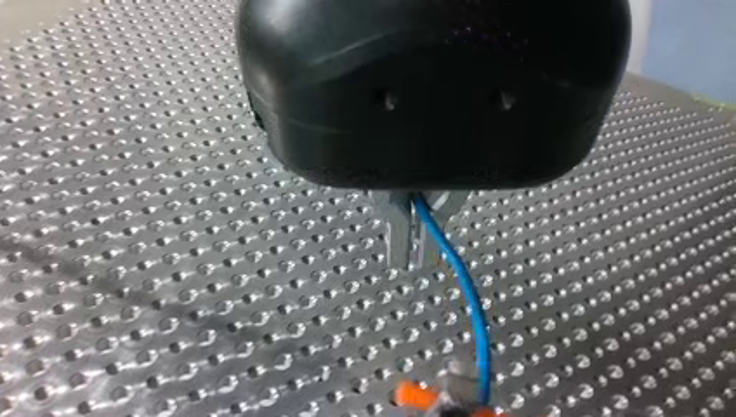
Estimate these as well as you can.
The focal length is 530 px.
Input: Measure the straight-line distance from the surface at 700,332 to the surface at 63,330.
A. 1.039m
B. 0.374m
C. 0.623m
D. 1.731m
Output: B
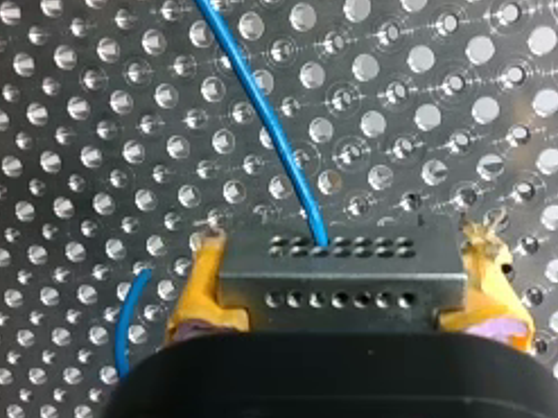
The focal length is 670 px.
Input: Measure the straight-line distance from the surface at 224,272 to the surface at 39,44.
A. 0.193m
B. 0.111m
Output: A
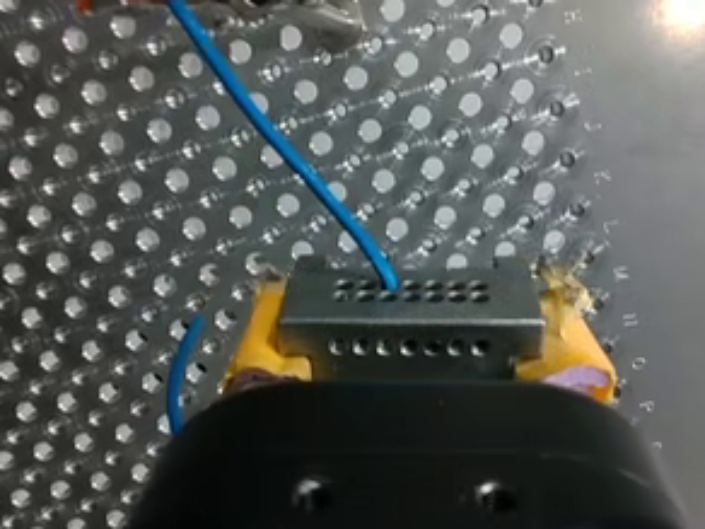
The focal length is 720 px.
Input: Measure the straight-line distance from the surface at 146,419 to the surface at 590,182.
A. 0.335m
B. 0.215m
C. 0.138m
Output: B
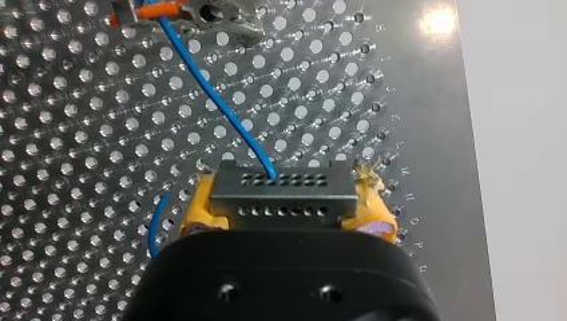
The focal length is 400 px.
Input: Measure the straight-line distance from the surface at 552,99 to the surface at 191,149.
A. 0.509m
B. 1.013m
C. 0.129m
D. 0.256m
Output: D
